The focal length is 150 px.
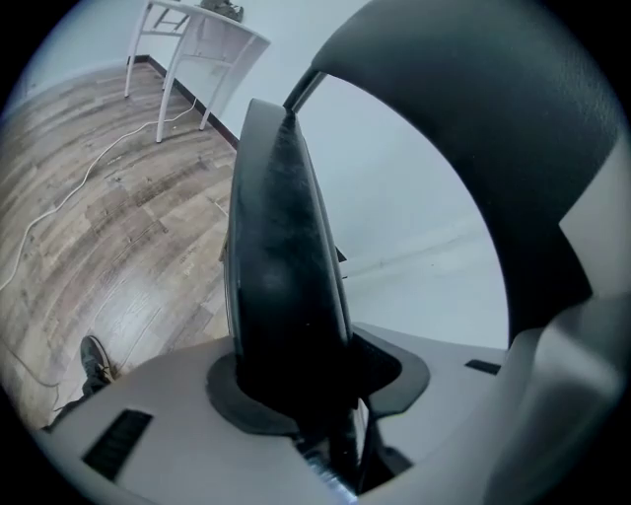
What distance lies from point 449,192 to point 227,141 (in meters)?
1.628

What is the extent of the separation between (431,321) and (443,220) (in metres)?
0.719

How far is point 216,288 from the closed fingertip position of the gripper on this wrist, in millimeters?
719

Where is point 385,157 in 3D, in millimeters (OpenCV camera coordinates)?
(414, -558, 738)

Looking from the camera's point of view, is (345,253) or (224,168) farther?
(345,253)

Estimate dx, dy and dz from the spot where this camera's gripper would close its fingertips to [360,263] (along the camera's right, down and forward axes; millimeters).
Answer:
(263, 17, 764)

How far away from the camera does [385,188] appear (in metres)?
0.866

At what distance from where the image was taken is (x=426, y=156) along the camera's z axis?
0.642 m

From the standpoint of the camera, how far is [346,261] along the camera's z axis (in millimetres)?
963

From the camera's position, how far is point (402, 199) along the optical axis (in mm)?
870

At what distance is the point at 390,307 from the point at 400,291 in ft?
0.301

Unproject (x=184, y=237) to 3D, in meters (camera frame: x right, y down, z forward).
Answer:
(-0.633, -0.073, 0.582)

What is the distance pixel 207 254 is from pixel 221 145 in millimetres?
867

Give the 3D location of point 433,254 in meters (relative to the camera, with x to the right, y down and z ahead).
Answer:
(0.531, 0.012, 0.568)

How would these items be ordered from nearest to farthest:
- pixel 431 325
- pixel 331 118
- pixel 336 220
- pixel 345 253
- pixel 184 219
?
pixel 431 325 → pixel 184 219 → pixel 331 118 → pixel 336 220 → pixel 345 253

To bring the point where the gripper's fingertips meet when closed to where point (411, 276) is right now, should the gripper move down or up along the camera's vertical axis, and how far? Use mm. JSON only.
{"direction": "down", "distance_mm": 64}

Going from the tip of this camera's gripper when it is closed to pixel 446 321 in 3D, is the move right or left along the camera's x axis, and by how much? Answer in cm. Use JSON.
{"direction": "right", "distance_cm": 57.2}

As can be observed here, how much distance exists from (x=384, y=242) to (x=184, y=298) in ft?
4.348

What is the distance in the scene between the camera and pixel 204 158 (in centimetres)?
75.0

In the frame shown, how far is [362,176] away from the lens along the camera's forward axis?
0.862m

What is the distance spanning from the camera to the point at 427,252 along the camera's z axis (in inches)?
23.56

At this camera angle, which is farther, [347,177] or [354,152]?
[347,177]

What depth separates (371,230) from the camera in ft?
3.639

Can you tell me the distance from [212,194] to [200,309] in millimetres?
635

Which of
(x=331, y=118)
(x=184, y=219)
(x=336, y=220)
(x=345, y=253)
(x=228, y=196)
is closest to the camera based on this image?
(x=184, y=219)

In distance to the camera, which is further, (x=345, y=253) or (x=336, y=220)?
(x=345, y=253)

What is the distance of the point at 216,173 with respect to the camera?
79.3 cm
